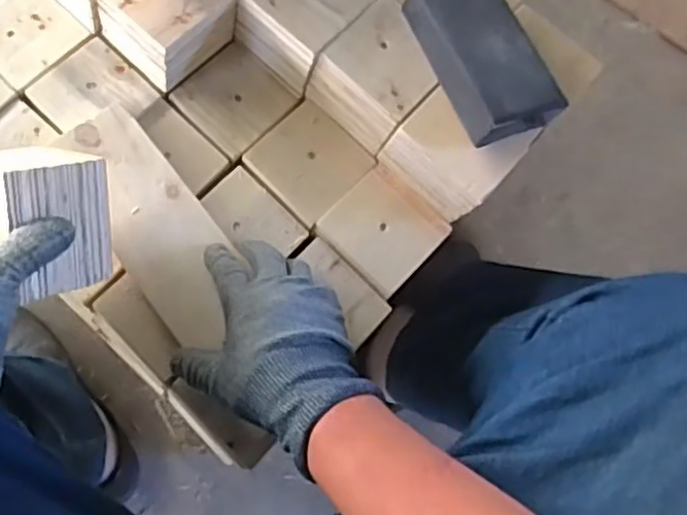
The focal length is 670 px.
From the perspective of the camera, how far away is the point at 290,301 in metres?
0.494

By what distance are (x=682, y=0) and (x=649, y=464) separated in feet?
2.851

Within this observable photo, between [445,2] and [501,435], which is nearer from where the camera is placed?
[501,435]

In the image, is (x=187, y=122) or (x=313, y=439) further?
(x=187, y=122)

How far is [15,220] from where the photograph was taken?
0.404 metres

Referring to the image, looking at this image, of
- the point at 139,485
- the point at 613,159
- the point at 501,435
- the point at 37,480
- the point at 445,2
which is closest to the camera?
the point at 37,480

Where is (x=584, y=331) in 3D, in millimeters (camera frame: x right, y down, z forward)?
(163, 48, 511)

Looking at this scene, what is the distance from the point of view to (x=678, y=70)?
106.6 centimetres

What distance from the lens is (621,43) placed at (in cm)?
106.6

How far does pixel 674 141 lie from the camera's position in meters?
1.063

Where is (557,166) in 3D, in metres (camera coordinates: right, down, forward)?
(0.306, -0.138, 1.036)

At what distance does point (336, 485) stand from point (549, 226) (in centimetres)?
66.7

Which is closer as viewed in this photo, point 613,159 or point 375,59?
point 375,59

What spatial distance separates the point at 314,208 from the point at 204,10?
0.201 m

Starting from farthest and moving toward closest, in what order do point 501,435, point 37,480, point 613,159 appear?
1. point 613,159
2. point 501,435
3. point 37,480

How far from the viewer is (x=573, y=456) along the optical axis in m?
0.451

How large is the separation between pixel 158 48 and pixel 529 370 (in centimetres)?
38.1

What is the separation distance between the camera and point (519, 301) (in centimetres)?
68.0

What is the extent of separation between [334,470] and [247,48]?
398 mm

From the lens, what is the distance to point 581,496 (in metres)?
0.444

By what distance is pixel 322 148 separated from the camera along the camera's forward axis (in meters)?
0.620

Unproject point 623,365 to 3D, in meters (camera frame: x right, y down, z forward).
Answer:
(0.170, 0.064, 0.465)

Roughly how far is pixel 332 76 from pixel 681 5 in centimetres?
74.4
